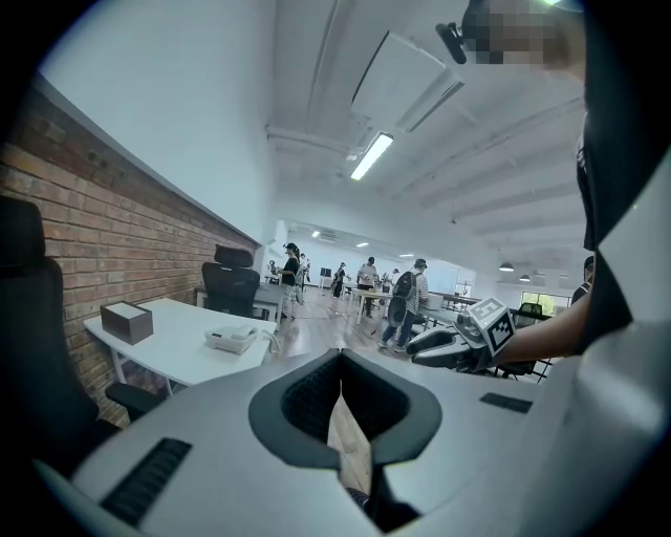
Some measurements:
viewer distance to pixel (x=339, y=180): 3405 mm
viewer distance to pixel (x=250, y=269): 1208 mm
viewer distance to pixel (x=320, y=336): 2637 mm
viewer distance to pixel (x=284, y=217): 3285 mm
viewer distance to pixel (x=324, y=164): 2767 mm
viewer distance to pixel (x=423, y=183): 3042 mm
